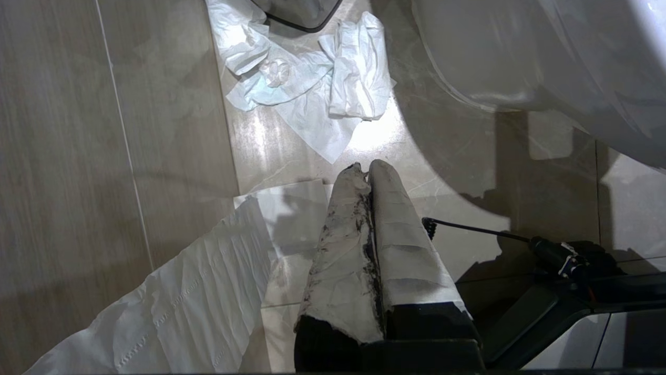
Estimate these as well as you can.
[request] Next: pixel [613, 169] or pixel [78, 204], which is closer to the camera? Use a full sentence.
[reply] Depth-wise, of pixel [613, 169] and pixel [78, 204], the nearer is pixel [78, 204].
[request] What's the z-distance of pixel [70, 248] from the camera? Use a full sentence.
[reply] Relative to the camera, pixel [70, 248] sits at a depth of 24.1 cm.
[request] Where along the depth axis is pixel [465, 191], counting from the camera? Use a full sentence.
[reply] The camera is separated from pixel [465, 191] by 61.5 cm.
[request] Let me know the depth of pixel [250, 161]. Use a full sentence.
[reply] Pixel [250, 161] appears at a camera distance of 62.3 cm.
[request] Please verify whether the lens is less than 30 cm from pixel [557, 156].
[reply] No
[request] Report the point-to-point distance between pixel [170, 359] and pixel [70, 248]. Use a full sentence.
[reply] The Euclidean distance from pixel [170, 359] to pixel [70, 248] measures 13.0 cm.
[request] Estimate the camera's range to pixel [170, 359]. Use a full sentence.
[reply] From where the picture was taken, pixel [170, 359] is about 17.6 cm away.
